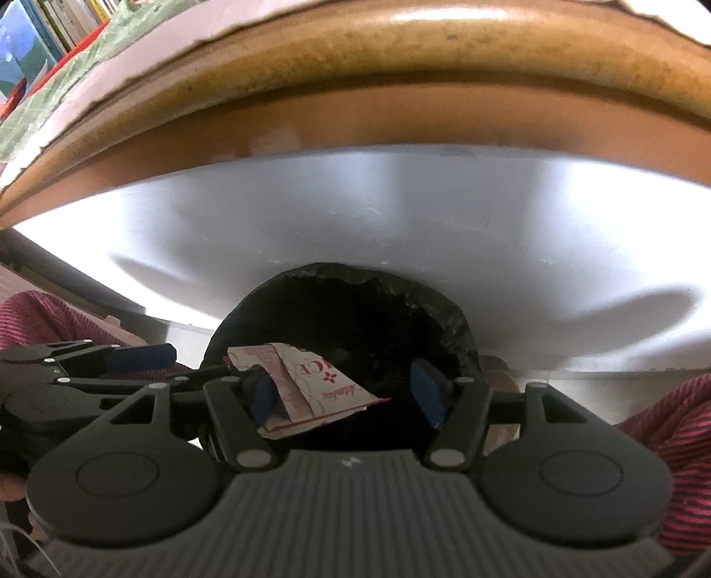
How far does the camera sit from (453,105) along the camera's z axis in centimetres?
9.4

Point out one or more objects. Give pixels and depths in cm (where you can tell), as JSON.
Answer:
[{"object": "black bag", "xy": [347, 324]}, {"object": "white panel", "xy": [400, 231], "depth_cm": 21.3}]

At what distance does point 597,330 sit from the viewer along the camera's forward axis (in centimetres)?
30.2

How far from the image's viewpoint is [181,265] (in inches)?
14.60

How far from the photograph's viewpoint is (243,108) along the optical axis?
0.112 metres

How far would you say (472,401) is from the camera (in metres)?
0.080

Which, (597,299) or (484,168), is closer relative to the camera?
(484,168)

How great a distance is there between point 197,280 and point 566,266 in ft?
1.397

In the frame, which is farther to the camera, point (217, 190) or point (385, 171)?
point (217, 190)

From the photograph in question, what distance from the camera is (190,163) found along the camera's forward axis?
15.5cm

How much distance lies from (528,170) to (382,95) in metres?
0.081

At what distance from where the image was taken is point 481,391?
8.5 cm

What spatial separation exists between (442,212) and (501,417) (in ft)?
0.433

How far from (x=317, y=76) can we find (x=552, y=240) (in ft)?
0.552

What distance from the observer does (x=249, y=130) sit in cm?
12.6

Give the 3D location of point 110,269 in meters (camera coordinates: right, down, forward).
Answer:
(-0.437, -0.028, 0.479)

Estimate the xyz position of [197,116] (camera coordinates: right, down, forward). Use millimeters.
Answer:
(-68, -73, 119)

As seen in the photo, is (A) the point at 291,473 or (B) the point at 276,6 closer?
(A) the point at 291,473
